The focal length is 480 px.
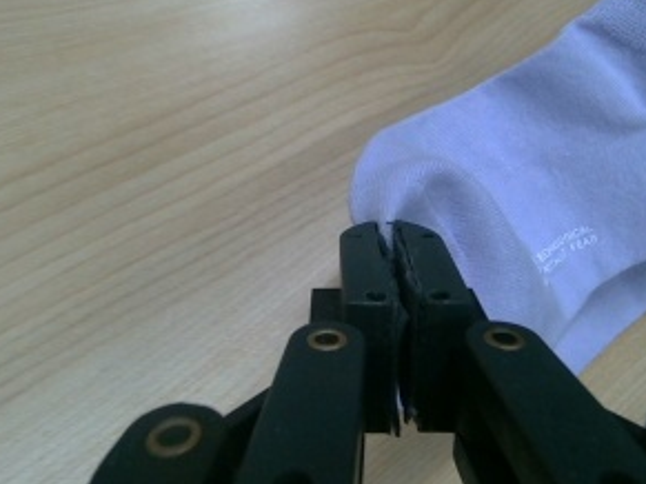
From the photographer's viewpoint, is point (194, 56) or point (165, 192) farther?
point (194, 56)

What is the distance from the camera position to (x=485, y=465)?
0.069 metres

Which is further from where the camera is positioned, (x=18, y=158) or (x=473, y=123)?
(x=18, y=158)

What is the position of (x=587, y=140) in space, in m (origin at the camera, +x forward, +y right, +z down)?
(0.157, 0.088, -0.034)

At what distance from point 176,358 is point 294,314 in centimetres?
4.2

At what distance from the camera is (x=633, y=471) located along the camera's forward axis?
48mm

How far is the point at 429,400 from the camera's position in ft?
0.265

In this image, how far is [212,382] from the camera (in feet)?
0.525

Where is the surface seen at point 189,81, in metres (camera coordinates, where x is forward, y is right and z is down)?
(0.217, -0.060, -0.072)

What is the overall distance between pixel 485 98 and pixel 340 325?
0.116 metres

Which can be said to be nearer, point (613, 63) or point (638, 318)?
point (613, 63)

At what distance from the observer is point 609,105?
152 mm

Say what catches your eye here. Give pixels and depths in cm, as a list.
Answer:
- sock [578,180]: 15.8 cm

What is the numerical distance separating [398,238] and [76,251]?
12.7cm

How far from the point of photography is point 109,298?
168mm

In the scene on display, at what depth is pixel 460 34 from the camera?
0.849 ft

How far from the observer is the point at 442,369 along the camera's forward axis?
79 millimetres

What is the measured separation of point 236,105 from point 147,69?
0.043 meters
